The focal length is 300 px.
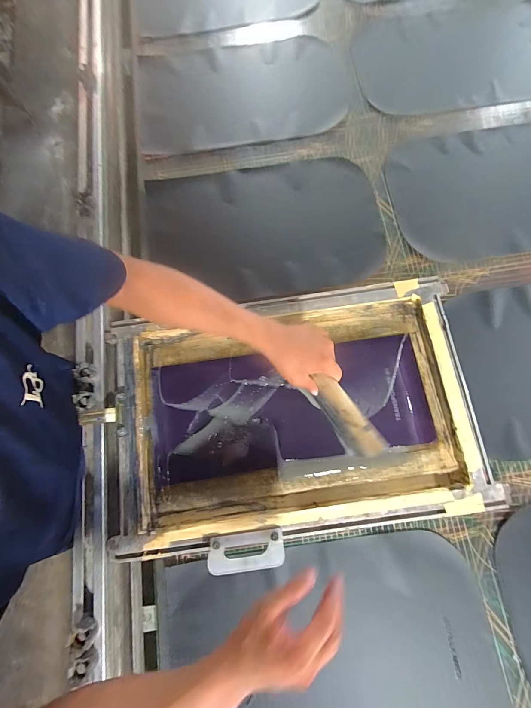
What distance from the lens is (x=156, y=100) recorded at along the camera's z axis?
74.8cm

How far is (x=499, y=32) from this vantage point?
788mm

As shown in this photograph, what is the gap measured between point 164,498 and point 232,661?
0.918 feet

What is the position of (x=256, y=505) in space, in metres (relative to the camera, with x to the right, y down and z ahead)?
(-0.016, 0.269, 0.530)

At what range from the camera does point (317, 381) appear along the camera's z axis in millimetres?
450

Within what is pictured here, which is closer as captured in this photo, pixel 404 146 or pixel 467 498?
pixel 467 498

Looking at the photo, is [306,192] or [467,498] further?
[306,192]

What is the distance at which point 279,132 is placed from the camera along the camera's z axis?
73.1cm

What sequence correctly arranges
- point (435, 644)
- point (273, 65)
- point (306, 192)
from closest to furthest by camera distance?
point (435, 644) < point (306, 192) < point (273, 65)

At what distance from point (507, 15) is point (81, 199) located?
1.202m

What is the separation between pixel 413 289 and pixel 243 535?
548 mm

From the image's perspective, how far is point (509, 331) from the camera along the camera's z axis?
1.930ft

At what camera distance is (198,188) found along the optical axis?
681 millimetres

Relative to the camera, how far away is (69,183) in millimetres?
1653

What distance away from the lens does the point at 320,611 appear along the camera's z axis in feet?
1.043

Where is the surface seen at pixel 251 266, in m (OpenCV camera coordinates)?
(-0.032, -0.194, 0.663)

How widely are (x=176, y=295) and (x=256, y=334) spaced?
0.381 ft

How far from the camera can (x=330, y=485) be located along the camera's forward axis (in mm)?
532

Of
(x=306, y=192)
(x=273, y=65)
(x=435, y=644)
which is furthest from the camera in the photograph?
(x=273, y=65)

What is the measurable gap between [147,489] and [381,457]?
1.404ft

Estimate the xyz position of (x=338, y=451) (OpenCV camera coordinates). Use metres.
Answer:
(0.133, 0.178, 0.548)

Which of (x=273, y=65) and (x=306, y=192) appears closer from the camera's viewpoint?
(x=306, y=192)

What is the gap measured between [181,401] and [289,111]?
752 mm
